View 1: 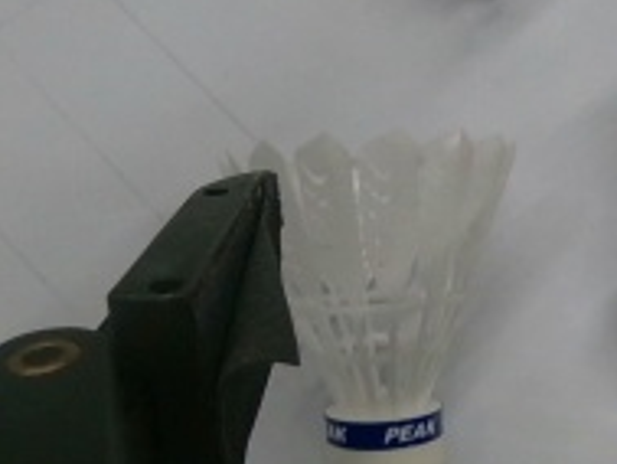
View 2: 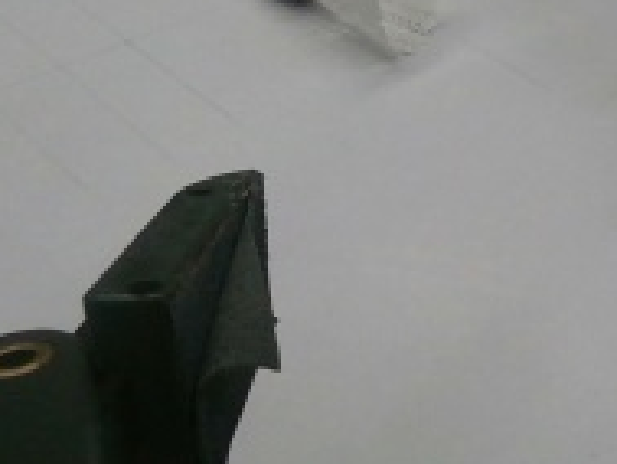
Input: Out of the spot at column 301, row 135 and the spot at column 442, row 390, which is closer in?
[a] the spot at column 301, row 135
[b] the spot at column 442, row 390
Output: b
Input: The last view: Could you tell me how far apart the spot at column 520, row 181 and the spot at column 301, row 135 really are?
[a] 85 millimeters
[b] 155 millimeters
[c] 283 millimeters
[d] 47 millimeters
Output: a
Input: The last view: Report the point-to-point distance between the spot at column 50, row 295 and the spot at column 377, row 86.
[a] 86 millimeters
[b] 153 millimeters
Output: b
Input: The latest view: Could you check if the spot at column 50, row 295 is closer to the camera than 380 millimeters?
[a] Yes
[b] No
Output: a
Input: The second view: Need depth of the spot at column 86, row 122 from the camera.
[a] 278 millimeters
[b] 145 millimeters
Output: a
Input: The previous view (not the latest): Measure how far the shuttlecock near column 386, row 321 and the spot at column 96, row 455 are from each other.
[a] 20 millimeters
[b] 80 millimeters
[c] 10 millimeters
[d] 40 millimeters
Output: b
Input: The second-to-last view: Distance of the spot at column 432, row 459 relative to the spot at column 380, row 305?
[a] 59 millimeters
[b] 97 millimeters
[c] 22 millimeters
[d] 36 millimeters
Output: d
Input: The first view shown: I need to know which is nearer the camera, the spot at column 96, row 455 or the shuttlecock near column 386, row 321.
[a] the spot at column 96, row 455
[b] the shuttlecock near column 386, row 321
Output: a
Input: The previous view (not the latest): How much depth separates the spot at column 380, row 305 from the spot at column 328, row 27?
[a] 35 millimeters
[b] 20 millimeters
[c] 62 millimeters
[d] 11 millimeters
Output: c
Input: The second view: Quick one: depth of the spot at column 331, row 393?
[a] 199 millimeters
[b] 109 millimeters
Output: a
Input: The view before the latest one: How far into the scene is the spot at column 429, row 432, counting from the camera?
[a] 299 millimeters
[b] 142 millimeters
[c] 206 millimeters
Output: b
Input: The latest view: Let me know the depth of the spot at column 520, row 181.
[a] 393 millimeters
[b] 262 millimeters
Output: b
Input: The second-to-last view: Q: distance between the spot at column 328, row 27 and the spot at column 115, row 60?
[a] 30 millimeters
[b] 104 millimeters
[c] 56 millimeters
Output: c
